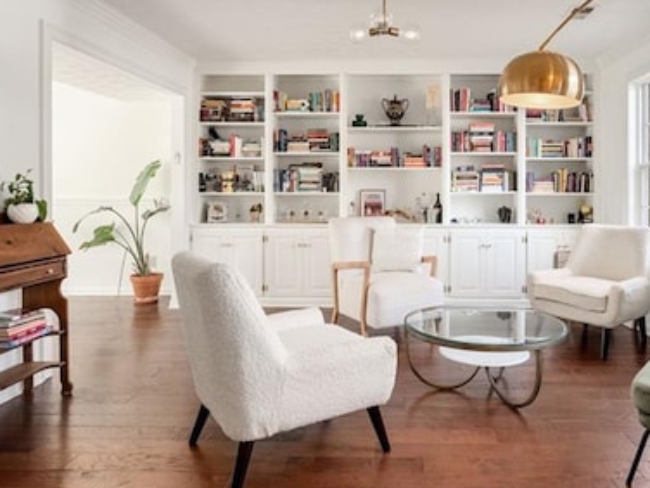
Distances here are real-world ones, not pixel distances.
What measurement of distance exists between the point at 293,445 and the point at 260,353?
2.31 feet

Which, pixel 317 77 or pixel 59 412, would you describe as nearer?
pixel 59 412

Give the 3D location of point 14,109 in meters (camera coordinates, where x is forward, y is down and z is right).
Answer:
(3.12, -0.78, -1.74)

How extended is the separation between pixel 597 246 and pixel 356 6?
2.66 meters

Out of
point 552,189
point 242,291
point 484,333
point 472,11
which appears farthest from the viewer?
point 552,189

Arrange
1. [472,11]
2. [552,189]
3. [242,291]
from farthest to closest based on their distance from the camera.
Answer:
[552,189], [472,11], [242,291]

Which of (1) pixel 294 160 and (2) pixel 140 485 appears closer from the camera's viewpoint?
(2) pixel 140 485

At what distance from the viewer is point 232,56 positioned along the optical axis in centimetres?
512

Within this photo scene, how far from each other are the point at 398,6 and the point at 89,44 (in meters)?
2.16

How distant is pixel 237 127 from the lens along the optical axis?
560 cm

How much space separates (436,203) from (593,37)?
2169 millimetres

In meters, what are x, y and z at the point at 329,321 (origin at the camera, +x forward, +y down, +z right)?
(4.63, 0.67, 0.07)

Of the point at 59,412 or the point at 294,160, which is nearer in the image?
the point at 59,412

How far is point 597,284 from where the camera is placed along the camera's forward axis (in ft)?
11.9

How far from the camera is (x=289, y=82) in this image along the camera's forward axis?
546 cm

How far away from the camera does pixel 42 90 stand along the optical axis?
10.8 feet

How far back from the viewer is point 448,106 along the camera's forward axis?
497 centimetres

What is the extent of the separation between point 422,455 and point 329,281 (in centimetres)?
300

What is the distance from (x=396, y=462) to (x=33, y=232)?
2262 mm

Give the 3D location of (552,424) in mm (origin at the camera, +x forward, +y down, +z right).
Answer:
(2516, 905, 1150)

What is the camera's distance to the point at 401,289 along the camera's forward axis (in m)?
3.88

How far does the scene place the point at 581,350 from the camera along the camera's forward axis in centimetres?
362

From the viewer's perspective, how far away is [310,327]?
267cm
